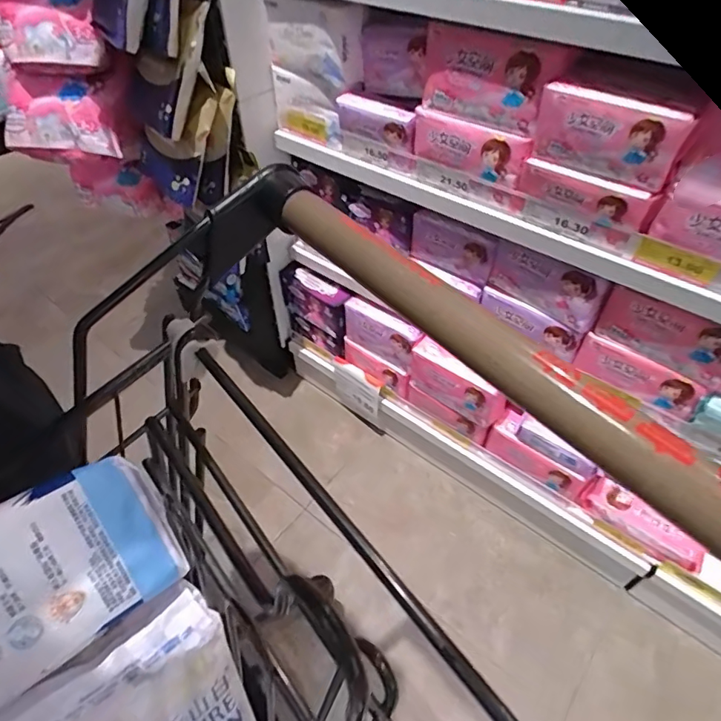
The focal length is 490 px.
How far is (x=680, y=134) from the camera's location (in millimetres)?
505

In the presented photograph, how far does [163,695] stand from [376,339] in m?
0.881

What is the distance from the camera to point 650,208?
1.900 ft

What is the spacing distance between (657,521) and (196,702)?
90.4cm

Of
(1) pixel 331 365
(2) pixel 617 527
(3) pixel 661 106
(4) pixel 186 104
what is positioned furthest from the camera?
(1) pixel 331 365

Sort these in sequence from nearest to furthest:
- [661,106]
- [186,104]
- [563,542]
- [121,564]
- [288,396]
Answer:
[121,564] → [661,106] → [186,104] → [563,542] → [288,396]

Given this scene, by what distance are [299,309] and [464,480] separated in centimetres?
57.0

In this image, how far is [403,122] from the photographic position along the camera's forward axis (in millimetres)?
754

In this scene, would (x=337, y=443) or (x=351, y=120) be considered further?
(x=337, y=443)

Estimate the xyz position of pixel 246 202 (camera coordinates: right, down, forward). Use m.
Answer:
(-0.070, -0.097, 0.299)

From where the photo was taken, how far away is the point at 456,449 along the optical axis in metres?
1.089

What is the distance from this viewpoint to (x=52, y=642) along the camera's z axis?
8.27 inches

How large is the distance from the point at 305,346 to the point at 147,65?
2.295 feet

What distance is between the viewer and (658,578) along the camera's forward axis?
2.955 feet

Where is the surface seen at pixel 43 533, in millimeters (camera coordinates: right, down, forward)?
(-141, 77, 217)

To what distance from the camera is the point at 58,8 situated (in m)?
0.777

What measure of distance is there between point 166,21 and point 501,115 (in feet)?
1.578

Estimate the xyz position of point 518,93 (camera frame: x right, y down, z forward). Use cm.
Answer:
(19.5, -33.0, 60.6)

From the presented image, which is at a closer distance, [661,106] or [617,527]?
[661,106]

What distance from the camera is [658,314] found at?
0.652 meters

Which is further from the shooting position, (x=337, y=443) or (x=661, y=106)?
(x=337, y=443)

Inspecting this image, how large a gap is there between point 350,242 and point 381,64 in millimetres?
672

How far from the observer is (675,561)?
0.858 m
